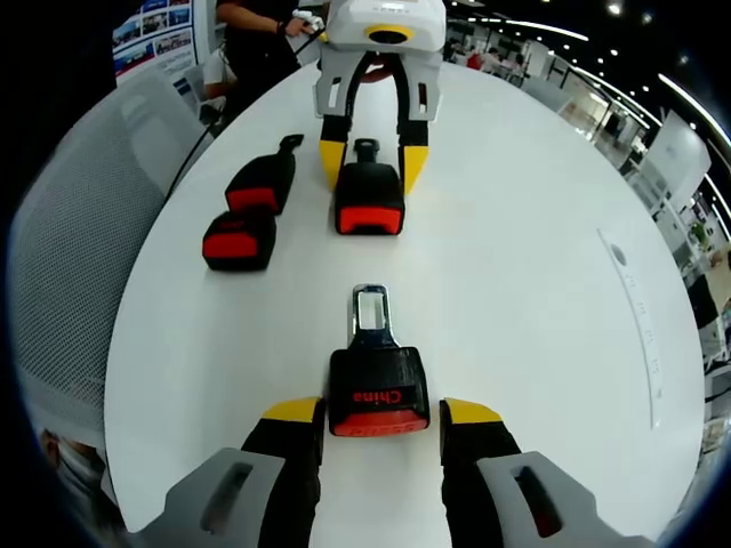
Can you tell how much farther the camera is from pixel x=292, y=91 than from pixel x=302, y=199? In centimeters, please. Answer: 18.7 cm
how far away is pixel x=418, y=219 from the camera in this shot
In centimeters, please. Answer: 20.6 cm
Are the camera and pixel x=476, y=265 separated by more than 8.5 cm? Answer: Yep
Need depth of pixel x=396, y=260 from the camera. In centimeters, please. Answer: 18.3 cm
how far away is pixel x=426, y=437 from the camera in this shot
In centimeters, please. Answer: 12.2 cm
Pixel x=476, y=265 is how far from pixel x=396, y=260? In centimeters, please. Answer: 6.7 cm
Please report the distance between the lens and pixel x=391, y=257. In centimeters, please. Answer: 18.4 cm
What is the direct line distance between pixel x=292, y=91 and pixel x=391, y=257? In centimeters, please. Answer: 50.0 cm
